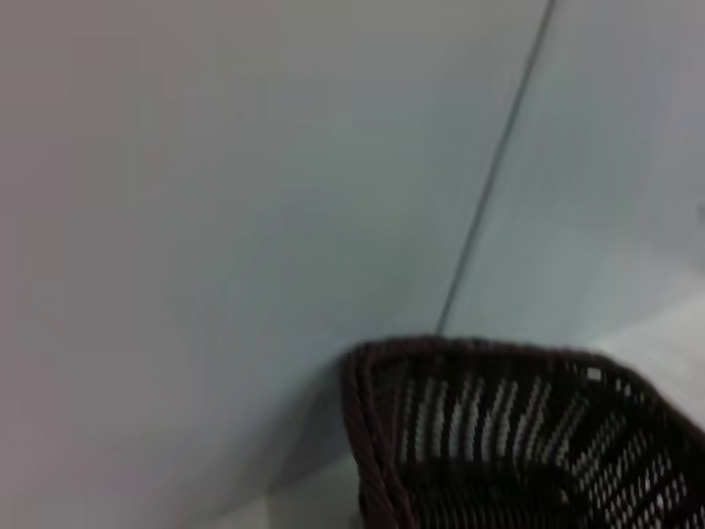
Farther one, point (x=182, y=84) or point (x=501, y=189)? Reply in plain English. Answer: Point (x=501, y=189) is further away.
how far between point (x=585, y=99) and point (x=51, y=74)
Give it in mm. Reply in plain English. Answer: I'd say 362 millimeters.
Out of point (x=173, y=83) and point (x=234, y=208), which is closer in? Reply in plain English. Answer: Going with point (x=173, y=83).
How much is the distance from point (x=501, y=189) to point (x=182, y=84) (mm)? Reply in plain English. Answer: Straight line: 268 millimeters.
Could you estimate how far point (x=51, y=74) is from the camera (mm)? Reply in plain English. Answer: It's roughly 218 millimeters from the lens.
